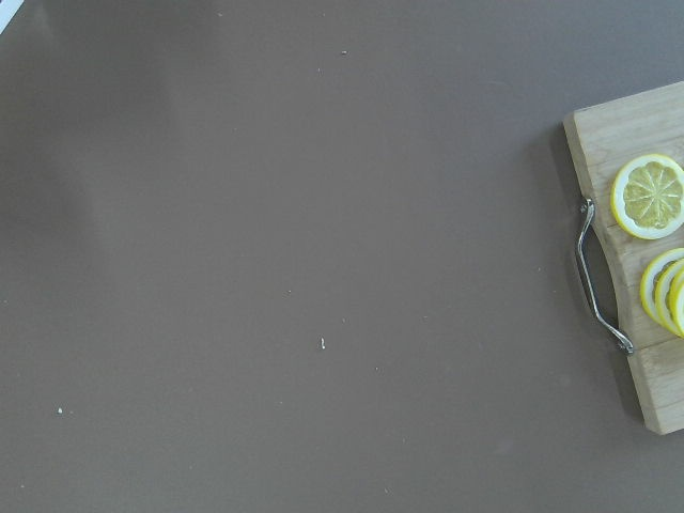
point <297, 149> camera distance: 351mm
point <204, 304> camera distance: 347mm
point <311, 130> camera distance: 352mm
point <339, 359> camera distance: 352mm
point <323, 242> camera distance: 352mm
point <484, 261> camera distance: 359mm
